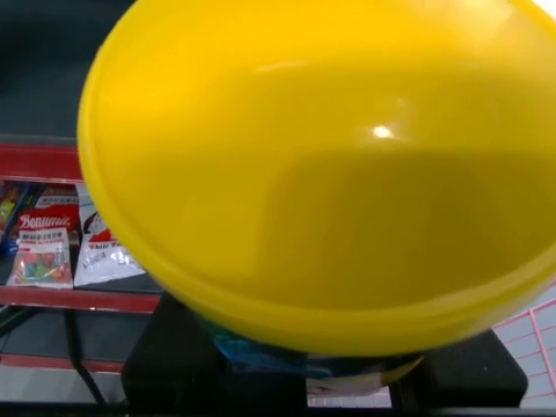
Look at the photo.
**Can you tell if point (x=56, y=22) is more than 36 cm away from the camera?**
yes

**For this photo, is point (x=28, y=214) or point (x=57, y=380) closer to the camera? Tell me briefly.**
Point (x=28, y=214), I think.

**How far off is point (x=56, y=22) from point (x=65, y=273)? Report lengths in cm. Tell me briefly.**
I'd say 45.3 cm.

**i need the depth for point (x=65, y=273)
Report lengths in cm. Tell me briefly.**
Close to 72.3 cm.

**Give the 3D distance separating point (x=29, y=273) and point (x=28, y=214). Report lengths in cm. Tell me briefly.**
It's about 12.3 cm.

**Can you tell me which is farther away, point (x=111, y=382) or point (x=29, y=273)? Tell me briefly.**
Point (x=111, y=382) lies farther out.

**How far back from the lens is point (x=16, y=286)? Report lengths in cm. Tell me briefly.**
Approximately 71.8 cm.

